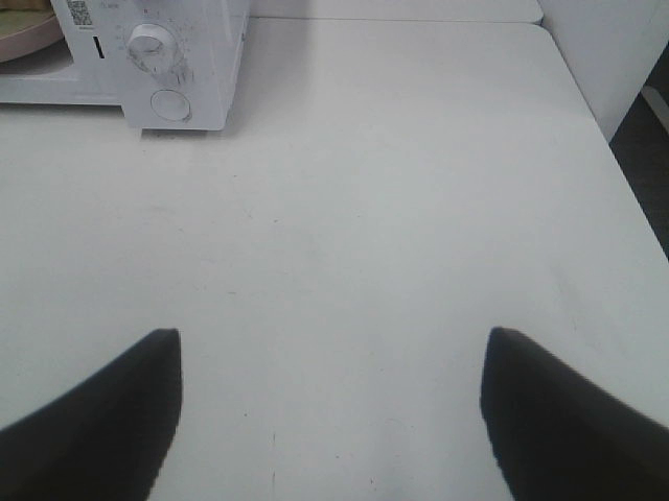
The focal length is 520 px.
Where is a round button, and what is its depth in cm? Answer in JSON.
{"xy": [170, 104], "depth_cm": 48.6}
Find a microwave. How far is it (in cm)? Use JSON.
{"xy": [159, 60], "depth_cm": 43.2}
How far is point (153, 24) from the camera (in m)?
0.423
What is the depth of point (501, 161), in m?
0.515
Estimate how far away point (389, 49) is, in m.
0.638
